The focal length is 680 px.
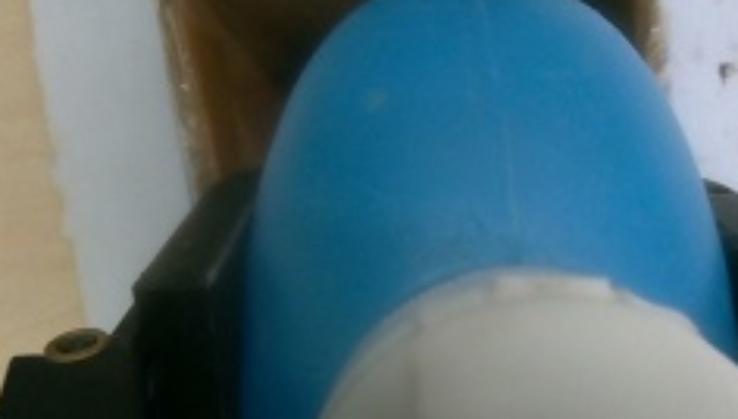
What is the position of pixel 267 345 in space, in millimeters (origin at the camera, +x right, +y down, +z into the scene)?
(-11, 15, 78)

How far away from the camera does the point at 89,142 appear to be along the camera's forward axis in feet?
1.030

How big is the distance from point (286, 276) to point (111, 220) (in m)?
0.261

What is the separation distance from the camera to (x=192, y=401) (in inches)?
3.08

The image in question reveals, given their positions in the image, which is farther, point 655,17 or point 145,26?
point 145,26

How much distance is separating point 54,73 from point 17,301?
11.1 centimetres

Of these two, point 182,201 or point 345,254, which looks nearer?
point 345,254

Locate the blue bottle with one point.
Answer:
(486, 154)

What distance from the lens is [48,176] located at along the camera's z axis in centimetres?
32.5

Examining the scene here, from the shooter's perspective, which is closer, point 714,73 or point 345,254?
point 345,254

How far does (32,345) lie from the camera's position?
331 mm

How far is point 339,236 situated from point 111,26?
27.4cm

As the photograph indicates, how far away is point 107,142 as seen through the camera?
31.3cm

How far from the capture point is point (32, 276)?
12.95 inches

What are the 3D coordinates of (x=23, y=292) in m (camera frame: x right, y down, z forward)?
(-0.165, 0.039, 0.330)

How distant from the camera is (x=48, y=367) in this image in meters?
0.069

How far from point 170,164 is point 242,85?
14.5 cm

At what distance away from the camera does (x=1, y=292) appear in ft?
1.087
